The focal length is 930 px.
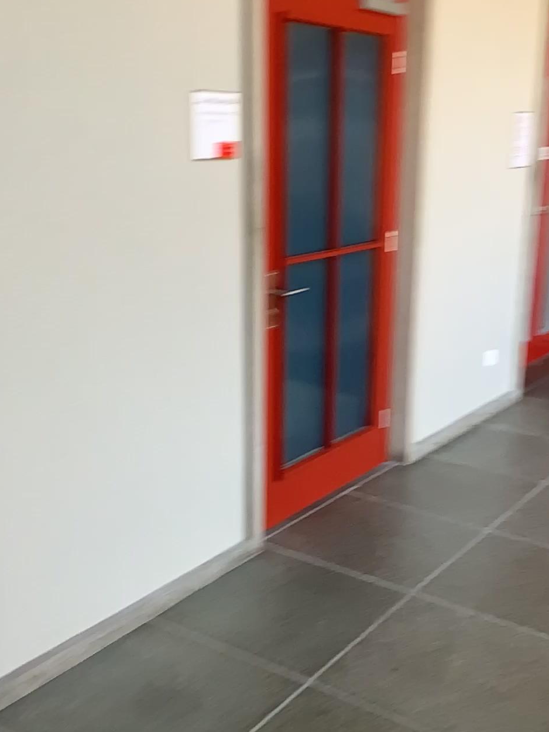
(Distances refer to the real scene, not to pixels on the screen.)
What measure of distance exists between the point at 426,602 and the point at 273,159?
168 centimetres

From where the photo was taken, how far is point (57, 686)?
2728 millimetres

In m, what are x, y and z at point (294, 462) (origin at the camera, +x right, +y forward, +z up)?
(0.09, 3.95, -0.41)

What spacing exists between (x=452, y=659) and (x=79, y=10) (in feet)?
7.19

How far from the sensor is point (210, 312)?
10.6ft

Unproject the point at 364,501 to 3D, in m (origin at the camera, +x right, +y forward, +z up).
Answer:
(0.40, 4.10, -0.60)

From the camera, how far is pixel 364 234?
4.36 metres

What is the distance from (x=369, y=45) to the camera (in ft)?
13.0

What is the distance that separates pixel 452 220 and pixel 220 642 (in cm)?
247

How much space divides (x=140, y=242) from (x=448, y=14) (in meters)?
2.17

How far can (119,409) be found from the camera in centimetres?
291

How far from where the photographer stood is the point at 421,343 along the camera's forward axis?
15.0 feet

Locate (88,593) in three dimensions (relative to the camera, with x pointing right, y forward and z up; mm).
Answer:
(-581, 2919, -712)

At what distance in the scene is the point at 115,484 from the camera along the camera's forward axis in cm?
294

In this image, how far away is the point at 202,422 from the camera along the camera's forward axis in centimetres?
327

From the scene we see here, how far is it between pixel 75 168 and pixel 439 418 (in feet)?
9.01

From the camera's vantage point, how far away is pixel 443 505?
4087mm

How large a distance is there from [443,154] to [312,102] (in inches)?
39.1
